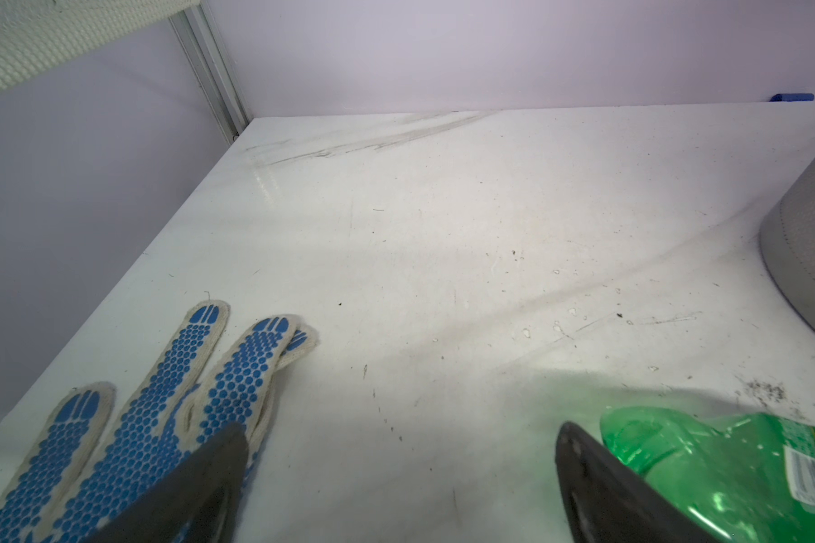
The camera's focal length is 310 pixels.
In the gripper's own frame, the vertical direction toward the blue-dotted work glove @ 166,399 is down.
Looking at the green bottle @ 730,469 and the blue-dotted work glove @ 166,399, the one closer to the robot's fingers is the green bottle.
